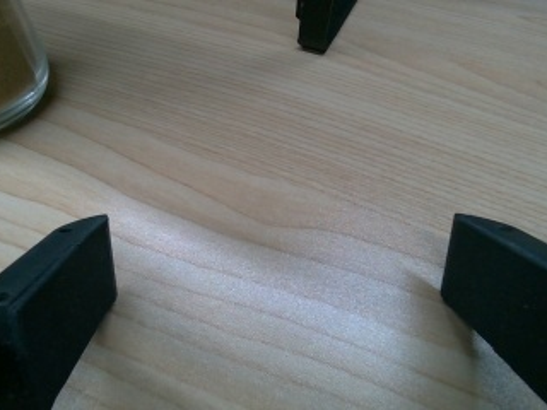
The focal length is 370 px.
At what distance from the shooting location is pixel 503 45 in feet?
0.69

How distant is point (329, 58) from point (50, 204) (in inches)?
5.77

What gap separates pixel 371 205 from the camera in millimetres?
139

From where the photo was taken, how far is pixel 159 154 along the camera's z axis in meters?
0.15

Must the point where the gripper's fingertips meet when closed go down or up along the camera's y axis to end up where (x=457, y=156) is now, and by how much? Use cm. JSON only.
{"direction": "up", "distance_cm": 2.6}

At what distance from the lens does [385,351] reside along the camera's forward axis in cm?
10.9

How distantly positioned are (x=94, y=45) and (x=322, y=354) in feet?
0.61

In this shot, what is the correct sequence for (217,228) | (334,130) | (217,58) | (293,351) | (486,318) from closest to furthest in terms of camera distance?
(486,318), (293,351), (217,228), (334,130), (217,58)

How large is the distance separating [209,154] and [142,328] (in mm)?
72

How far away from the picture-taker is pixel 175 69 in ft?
0.59

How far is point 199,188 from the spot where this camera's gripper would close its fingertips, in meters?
0.04

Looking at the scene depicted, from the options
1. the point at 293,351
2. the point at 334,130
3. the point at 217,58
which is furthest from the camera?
the point at 217,58

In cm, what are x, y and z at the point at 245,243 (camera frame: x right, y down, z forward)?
(-1.0, 1.3, 12.6)

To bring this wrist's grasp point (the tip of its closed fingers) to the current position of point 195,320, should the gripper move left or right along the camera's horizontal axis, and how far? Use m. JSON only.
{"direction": "left", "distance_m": 0.022}

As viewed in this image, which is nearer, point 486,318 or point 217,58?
point 486,318

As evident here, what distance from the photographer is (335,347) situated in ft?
0.35

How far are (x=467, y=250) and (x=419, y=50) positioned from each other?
5.91 inches

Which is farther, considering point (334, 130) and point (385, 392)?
point (334, 130)

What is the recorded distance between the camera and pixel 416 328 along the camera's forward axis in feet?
0.37

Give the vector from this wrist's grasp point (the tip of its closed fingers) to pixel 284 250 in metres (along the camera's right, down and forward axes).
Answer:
(0.004, 0.009, 0.012)

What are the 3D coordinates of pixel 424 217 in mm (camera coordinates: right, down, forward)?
(54, 5, 137)

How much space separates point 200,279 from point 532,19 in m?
0.24

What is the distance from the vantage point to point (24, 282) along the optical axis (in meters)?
0.06

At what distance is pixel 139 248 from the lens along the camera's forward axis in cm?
12.1

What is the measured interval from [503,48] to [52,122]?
23.0 cm

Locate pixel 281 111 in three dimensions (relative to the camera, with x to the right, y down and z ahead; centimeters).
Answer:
(0.3, -4.1, 16.6)

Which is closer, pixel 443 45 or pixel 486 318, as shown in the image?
pixel 486 318
